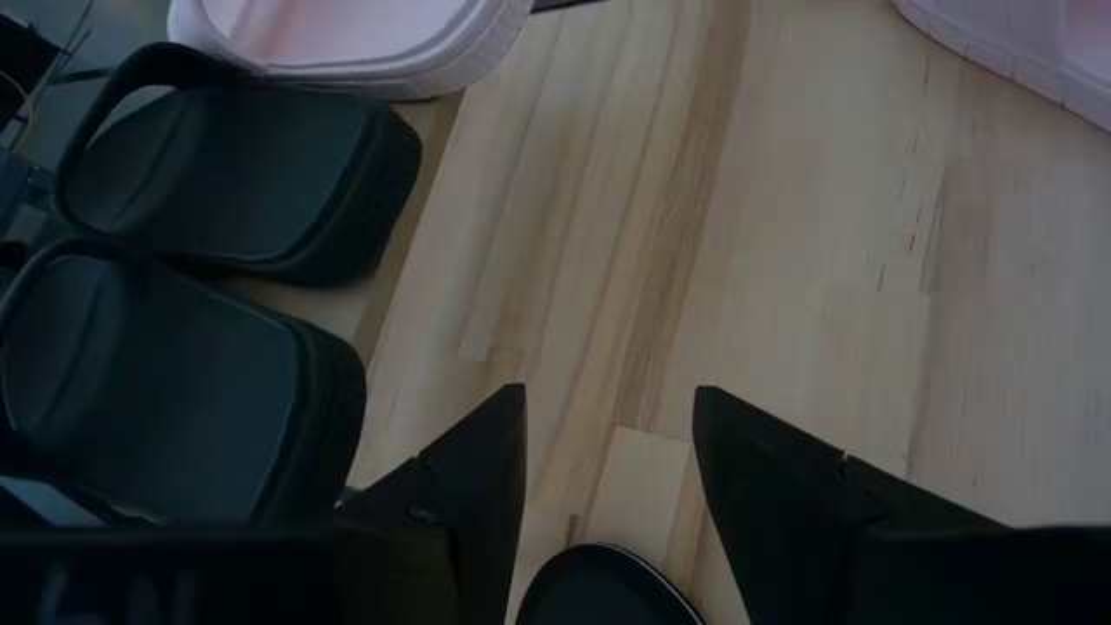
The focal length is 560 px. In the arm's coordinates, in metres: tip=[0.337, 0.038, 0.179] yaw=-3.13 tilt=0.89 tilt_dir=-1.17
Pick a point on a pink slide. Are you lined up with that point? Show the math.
Pink slide: pixel (400, 49)
Spot straight below the gripper: (752, 519)
Offset right in the picture ~ -0.085 m
Offset up in the picture ~ 0.161 m
Picture right, in the arm's axes = (cos(yaw), sin(yaw)) = (cos(-3.13), sin(-3.13)) = (-1.000, -0.012)
Picture up, in the arm's axes = (-sin(yaw), cos(yaw)) = (0.012, -1.000)
Move = offset right * picture right + offset up * picture up = -0.085 * (-1.000, -0.012) + 0.161 * (0.012, -1.000) = (0.087, -0.160) m
Target = tip + move = (0.337, 0.038) + (0.087, -0.160) = (0.424, -0.122) m
Length of the move = sqrt(0.087**2 + (-0.160)**2) = 0.182 m
Lined up (within 0.02 m)? 0.182 >= 0.02, so no
